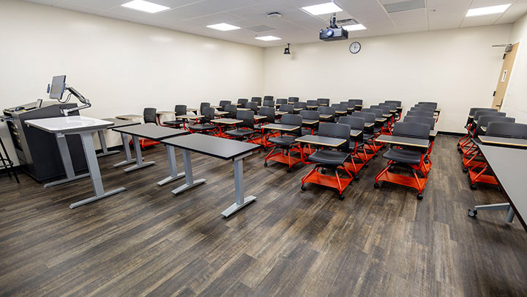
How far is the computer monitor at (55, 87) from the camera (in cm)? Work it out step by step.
Edge pixels: (56, 75), (56, 100)
True size ≈ 36.3 cm
Size in the image = 100 − 75 = 25 px
Focal length ≈ 230 px
Distance from the camera = focal length × true size / size in the image = 230 × 36.3 / 25 = 334.0 cm
